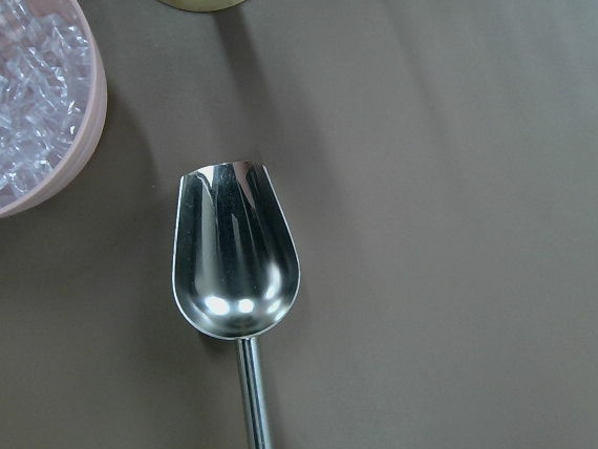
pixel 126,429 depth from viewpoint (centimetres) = 39.7
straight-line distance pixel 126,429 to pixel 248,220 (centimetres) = 19.8
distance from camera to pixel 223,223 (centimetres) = 38.7
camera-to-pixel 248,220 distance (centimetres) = 38.9
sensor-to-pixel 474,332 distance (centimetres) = 40.5
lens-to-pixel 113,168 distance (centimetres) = 41.4
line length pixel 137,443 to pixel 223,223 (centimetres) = 19.3
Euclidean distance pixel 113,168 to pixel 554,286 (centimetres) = 38.7
